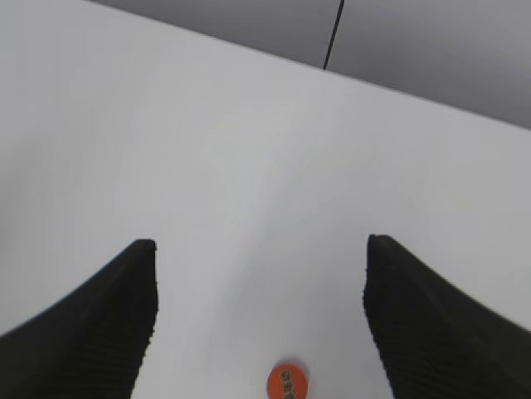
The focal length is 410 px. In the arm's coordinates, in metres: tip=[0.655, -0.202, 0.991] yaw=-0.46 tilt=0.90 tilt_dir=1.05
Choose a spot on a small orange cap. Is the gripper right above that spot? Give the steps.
Small orange cap: at (286, 381)
Where the gripper would land: (237, 346)
Error right in the image ≈ 0.036 m
Error up in the image ≈ -0.026 m
Image right, in the arm's axes = (cos(yaw), sin(yaw)) = (cos(-0.46), sin(-0.46)) = (0.896, -0.444)
Image up, in the arm's axes = (-sin(yaw), cos(yaw)) = (0.444, 0.896)
Move = error right × image right + error up × image up = 0.036 × (0.896, -0.444) + (-0.026) × (0.444, 0.896) = (0.021, -0.039) m
New position = tip + move = (0.655, -0.202) + (0.021, -0.039) = (0.676, -0.241) m
Length of the move = √(0.021² + (-0.039)²) = 0.044 m
Lined up (within 0.02 m)? 0.044 ≥ 0.02, so no
